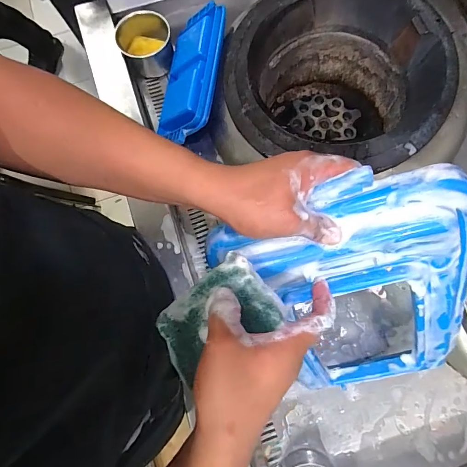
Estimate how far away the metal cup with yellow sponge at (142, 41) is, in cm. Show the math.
Edge pixels: (144, 10), (144, 78)
True span ~ 15.7 cm
Apparent span = 78 - 10 = 68 px
Focal length ~ 350 px
Depth = focal length * true span / apparent span = 350 * 15.7 / 68 = 80.8 cm
